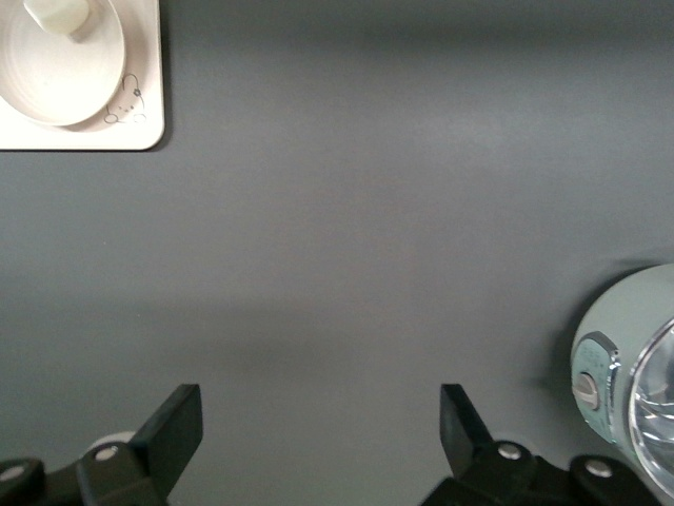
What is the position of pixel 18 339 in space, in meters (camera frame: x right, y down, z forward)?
(-0.488, 0.129, 0.613)

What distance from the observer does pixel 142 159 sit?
1.811 feet

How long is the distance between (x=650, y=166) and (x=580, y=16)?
0.641ft

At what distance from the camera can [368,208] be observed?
1.738 ft

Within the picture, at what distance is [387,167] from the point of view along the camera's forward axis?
519 mm

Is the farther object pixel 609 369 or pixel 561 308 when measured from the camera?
pixel 561 308

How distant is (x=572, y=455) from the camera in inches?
21.79

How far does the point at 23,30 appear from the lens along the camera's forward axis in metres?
0.544

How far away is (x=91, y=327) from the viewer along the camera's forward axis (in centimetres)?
59.7

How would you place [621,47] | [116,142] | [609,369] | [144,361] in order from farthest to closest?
[144,361]
[116,142]
[621,47]
[609,369]

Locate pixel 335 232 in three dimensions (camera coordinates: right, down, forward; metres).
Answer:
(-0.006, -0.029, 0.539)

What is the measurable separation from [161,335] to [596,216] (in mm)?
606

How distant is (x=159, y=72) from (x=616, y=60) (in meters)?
0.563

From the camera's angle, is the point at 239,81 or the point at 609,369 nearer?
the point at 609,369

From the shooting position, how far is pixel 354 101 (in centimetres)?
51.1

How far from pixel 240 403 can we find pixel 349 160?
377mm

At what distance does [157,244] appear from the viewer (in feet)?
1.862

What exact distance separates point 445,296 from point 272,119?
0.323 meters

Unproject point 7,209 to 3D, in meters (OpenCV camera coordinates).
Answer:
(-0.481, -0.066, 0.584)

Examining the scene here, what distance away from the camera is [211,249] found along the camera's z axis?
22.07 inches

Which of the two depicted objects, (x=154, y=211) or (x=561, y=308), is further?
(x=154, y=211)

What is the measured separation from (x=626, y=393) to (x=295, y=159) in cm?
44.8

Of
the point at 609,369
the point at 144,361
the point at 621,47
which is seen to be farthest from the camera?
the point at 144,361
